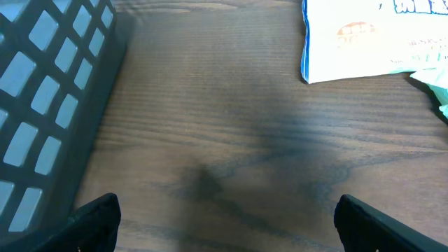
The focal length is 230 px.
finger-to-grey basket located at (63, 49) gap - 16.1 centimeters
